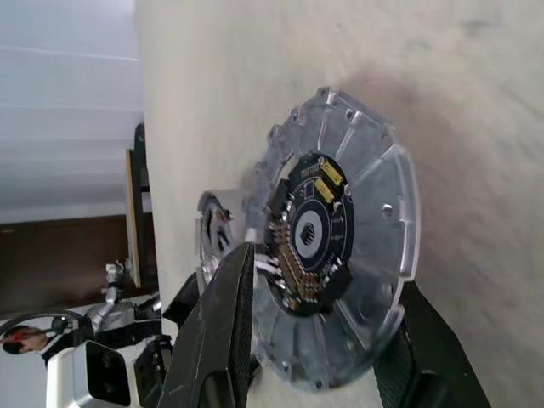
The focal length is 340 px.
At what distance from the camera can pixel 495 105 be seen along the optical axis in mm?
75

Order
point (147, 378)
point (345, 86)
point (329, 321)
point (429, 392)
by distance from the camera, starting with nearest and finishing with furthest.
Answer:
point (429, 392), point (329, 321), point (345, 86), point (147, 378)

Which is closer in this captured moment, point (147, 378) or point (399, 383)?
point (399, 383)

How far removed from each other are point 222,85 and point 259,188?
13.5cm

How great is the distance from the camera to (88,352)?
0.756 ft

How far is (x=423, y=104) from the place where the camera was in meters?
0.093

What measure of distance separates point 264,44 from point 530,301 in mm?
160

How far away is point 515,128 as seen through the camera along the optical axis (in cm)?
7.2

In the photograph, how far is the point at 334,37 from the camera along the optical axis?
0.125m

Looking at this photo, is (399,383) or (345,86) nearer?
(399,383)

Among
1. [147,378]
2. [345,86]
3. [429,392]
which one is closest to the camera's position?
[429,392]

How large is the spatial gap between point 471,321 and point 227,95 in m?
0.198

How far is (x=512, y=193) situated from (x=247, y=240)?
9.3cm

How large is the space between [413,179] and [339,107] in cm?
2.9

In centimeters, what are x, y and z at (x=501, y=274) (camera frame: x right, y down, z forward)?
(5.4, 1.6, 7.6)

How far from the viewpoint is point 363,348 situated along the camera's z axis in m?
0.073

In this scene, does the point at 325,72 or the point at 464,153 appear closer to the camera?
the point at 464,153

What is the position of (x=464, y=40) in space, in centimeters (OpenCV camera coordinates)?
(4.8, -4.0, 8.0)

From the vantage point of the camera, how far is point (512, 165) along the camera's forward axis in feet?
0.239

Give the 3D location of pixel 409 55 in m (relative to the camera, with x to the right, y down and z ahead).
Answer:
(0.041, -0.043, 0.096)

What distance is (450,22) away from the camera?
0.273 feet

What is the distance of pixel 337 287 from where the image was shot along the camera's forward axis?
0.086 metres

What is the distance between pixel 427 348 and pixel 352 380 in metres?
0.022
